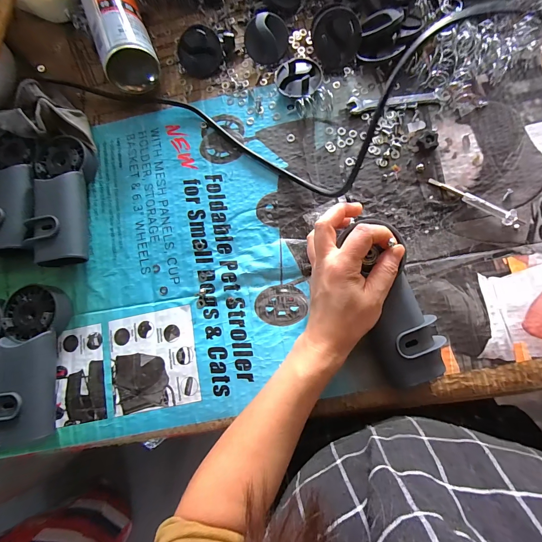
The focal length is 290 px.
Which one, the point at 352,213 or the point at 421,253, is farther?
the point at 421,253

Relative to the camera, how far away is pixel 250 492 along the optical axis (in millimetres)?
191

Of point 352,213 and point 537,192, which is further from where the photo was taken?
point 537,192

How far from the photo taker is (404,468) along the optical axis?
7.59 inches

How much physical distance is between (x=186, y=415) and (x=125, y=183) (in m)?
0.289

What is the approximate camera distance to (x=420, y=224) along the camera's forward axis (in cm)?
33.4

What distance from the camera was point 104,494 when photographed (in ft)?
3.197

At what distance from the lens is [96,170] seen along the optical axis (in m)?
0.378

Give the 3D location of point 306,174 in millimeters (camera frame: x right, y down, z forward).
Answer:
(43, -117, 351)

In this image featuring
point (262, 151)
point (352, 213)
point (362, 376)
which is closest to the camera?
point (352, 213)

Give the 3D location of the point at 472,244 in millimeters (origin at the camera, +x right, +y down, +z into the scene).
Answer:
(227, -30, 328)

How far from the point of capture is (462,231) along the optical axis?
330 millimetres

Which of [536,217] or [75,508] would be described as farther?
[75,508]

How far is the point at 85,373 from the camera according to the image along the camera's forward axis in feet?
1.117

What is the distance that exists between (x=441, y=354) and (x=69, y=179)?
467 mm

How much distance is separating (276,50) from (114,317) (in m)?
0.387

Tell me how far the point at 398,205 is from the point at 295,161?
0.133 m

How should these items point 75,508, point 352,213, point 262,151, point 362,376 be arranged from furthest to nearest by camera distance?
point 75,508 → point 262,151 → point 362,376 → point 352,213

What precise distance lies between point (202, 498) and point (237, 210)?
278 millimetres

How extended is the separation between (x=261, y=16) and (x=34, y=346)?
467 mm

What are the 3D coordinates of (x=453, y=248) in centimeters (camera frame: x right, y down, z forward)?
(20.6, -2.6, 32.8)

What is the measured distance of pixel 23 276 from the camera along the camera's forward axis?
37.2cm

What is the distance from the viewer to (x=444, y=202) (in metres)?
0.332
